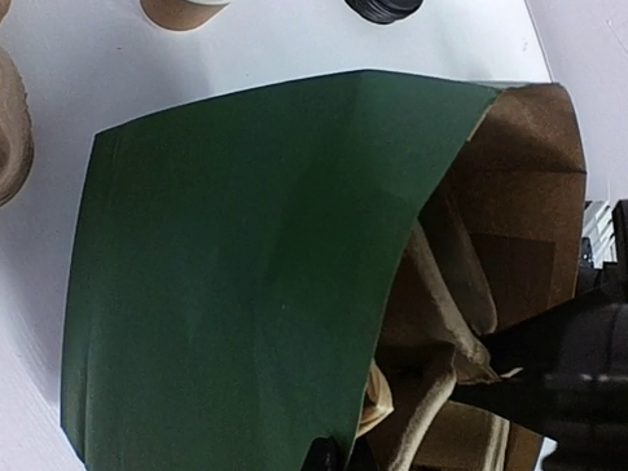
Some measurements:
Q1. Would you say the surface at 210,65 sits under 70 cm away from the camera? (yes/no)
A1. yes

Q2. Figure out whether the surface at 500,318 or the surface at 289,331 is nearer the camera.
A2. the surface at 289,331

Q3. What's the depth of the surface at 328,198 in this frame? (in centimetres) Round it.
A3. 10 cm

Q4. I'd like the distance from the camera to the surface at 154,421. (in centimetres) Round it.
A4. 15 cm

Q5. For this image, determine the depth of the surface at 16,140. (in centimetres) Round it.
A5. 21 cm

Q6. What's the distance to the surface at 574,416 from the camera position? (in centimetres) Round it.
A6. 9 cm

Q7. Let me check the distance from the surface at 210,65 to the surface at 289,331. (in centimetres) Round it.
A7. 30 cm

